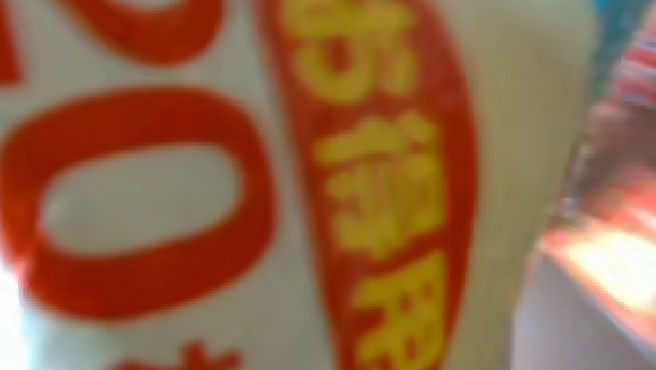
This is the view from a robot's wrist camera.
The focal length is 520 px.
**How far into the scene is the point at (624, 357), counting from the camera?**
244 mm

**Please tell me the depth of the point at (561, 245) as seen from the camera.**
263 mm

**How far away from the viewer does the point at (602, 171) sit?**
259 mm

